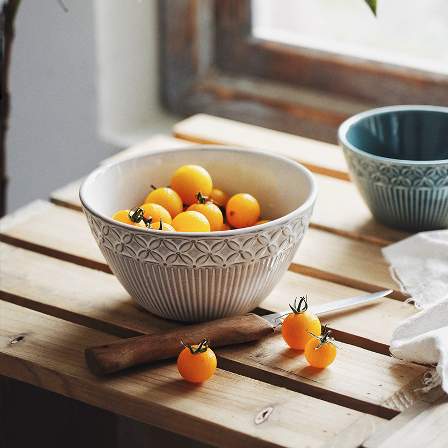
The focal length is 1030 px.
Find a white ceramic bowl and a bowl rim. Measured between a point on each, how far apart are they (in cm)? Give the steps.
White ceramic bowl: pixel (200, 255), depth ≈ 62.2 cm
Bowl rim: pixel (200, 235), depth ≈ 61.4 cm
Gap in the image plane ≈ 1.2 cm
Depth gap = 62.2 − 61.4 = 0.8 cm
Distance = √(gap in the image plane² + depth gap²) = √(1.2² + 0.8²) = 1.4 cm
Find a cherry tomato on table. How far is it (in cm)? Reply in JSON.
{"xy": [300, 325], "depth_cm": 63.7}
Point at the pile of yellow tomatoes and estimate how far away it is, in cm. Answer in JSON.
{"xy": [193, 205], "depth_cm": 68.2}
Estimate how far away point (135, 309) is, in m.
0.70
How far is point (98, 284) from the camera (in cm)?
72.9
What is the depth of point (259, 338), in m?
0.66
